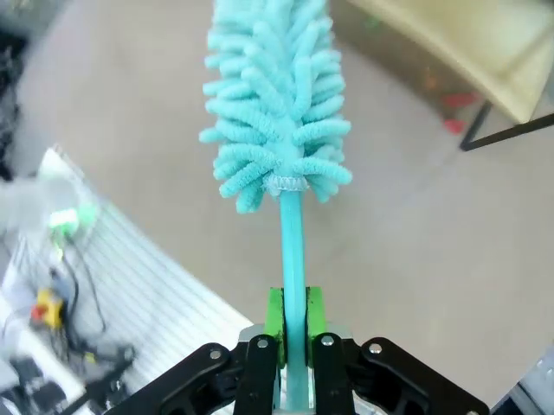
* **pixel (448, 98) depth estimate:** 38.0 cm
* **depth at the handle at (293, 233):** 12.6 cm
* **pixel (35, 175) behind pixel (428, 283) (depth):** 22.9 cm
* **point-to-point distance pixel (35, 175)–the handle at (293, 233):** 81.9 cm
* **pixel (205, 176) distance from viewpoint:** 44.3 cm
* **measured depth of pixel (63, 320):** 66.7 cm
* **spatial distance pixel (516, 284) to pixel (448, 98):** 31.0 cm
